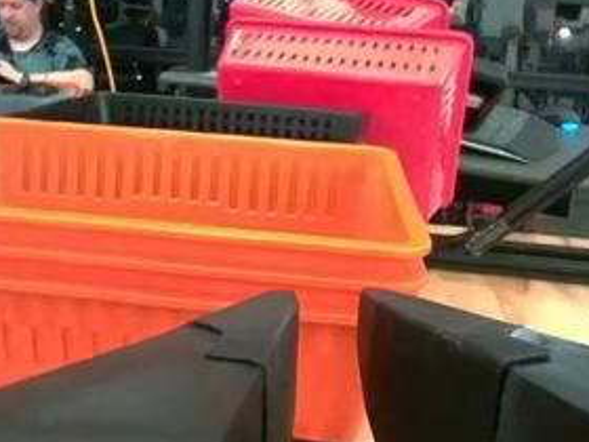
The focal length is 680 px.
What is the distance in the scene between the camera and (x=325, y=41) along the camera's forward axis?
456mm

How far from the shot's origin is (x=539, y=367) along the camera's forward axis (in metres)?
0.062

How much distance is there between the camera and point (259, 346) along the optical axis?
0.067m

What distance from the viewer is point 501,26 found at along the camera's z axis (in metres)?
2.652

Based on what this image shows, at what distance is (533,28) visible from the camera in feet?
8.832

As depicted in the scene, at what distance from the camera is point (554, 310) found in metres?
0.692

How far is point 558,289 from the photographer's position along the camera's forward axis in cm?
75.5

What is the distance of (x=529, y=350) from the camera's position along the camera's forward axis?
0.066m

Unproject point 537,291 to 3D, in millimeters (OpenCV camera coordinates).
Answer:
(260, 75, 742)

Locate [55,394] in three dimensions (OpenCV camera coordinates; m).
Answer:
(-0.018, 0.013, 0.051)

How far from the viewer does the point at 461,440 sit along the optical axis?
0.231ft

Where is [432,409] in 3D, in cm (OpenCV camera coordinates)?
(1.5, 2.1, 7.7)
